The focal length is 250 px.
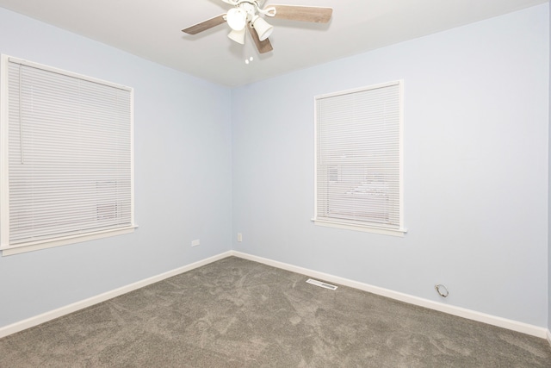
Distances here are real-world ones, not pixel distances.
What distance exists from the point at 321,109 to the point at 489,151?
68.8 inches

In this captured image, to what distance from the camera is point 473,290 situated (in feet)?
7.64

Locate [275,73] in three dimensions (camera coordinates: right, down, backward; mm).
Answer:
(6, -1514, -3461)

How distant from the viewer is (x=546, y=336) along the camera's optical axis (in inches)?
80.3

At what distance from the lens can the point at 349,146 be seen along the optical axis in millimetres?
2973

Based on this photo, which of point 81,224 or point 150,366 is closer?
point 150,366

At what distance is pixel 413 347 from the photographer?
6.45 feet

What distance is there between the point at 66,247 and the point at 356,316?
2873 millimetres

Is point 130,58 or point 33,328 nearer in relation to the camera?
point 33,328

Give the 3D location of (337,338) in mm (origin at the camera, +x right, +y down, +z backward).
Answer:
(509, 1274, -2082)

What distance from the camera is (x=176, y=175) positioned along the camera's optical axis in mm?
3395

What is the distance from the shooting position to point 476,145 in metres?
2.29

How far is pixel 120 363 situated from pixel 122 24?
283cm

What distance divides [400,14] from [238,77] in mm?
2128

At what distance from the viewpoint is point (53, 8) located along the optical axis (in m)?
2.09

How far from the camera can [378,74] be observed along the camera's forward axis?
276cm

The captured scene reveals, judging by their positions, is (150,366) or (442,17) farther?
(442,17)

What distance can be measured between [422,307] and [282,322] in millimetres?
1434

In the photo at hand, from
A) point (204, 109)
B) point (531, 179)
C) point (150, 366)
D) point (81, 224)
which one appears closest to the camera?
point (150, 366)

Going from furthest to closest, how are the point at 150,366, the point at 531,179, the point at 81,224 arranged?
the point at 81,224, the point at 531,179, the point at 150,366

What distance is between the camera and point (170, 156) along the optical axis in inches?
130

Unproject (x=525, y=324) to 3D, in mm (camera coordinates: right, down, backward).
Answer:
(2116, 1187, -2131)

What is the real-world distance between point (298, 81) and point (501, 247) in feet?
9.21
